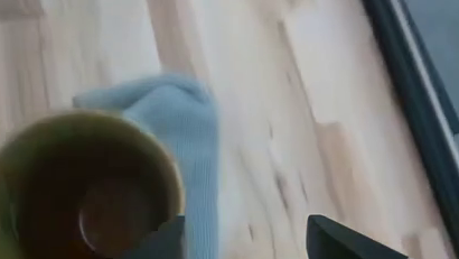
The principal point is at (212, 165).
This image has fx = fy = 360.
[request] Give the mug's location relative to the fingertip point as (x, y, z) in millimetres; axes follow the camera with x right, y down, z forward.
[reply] (-109, 0, 158)
